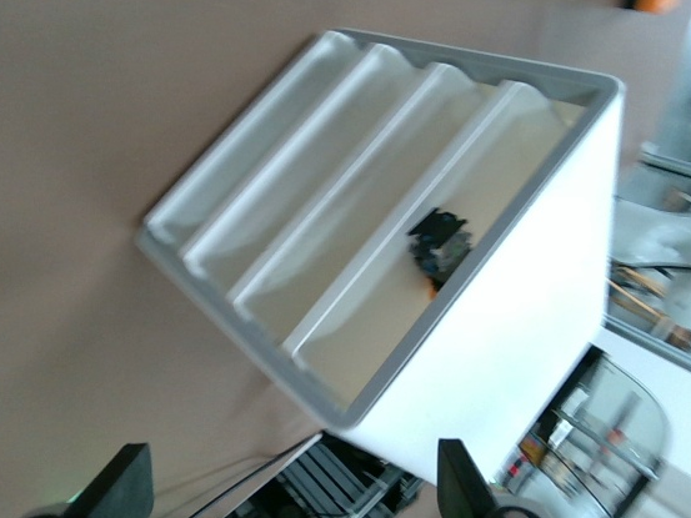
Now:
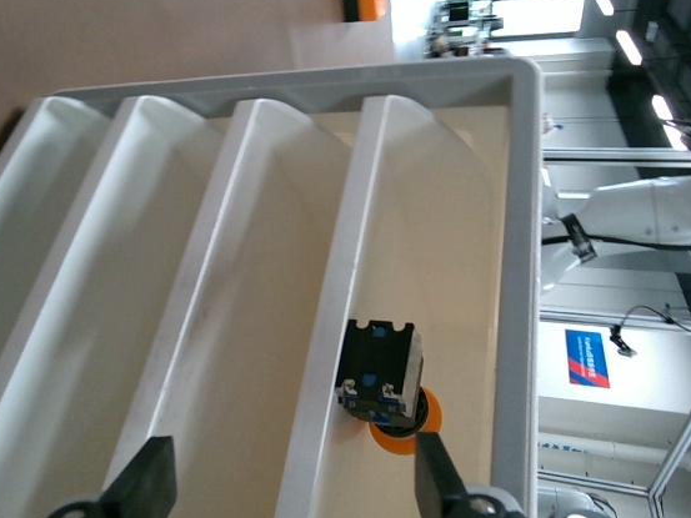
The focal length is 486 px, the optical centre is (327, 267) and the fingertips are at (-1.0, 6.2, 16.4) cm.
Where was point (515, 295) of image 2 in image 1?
[511, 212]
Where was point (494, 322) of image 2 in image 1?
[492, 223]
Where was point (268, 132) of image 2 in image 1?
[446, 86]
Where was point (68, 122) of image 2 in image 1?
[338, 49]
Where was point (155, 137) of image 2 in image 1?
[381, 72]
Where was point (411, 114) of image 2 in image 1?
[534, 99]
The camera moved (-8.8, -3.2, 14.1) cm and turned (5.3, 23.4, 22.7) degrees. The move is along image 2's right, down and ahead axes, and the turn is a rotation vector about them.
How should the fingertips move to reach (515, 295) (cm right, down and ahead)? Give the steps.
Same point in image 1: (511, 212)
Lens distortion: small
With the camera's turn undone = (511, 212) rotated by (-5.3, -23.4, -22.7) degrees = (284, 234)
Shift in x = 284 − 515 = -231 px
Pixels from centre = 284 − 327 = -43 px
Depth = (focal length × move right − pixels from centre × move ahead) / shift = (486 × (-8.8) − (-43) × 14.1) / (-231) = (-4276.8 − (-606.3)) / (-231) = -3670.5 / (-231) = 15.9 cm
Right of the camera = (x − centre x) × depth / focal length = (515 − 327) × 15.9 / 486 = 6.2 cm
Down from the camera = (y − centre y) × depth / focal length = (295 − 267) × 15.9 / 486 = 0.9 cm
Offset = (right, down, depth) − fingertips = (6.2, 0.9, 15.9) − (-1.0, 6.2, 16.4) = (7.2, -5.3, -0.5) cm
If I closed now, would that point be between the fingertips? no
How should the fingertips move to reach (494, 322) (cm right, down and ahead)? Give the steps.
Same point in image 1: (492, 223)
Lens distortion: small
With the camera's turn undone = (492, 223) rotated by (-5.3, -23.4, -22.7) degrees = (273, 249)
Shift in x = 273 − 494 = -221 px
Pixels from centre = 273 − 327 = -54 px
Depth = (focal length × move right − pixels from centre × move ahead) / shift = (486 × (-8.8) − (-54) × 14.1) / (-221) = (-4276.8 − (-761.4)) / (-221) = -3515.4 / (-221) = 15.9 cm
Right of the camera = (x − centre x) × depth / focal length = (494 − 327) × 15.9 / 486 = 5.5 cm
Down from the camera = (y − centre y) × depth / focal length = (322 − 267) × 15.9 / 486 = 1.8 cm
Offset = (right, down, depth) − fingertips = (5.5, 1.8, 15.9) − (-1.0, 6.2, 16.4) = (6.5, -4.4, -0.5) cm
If I closed now, would that point be between the fingertips? no
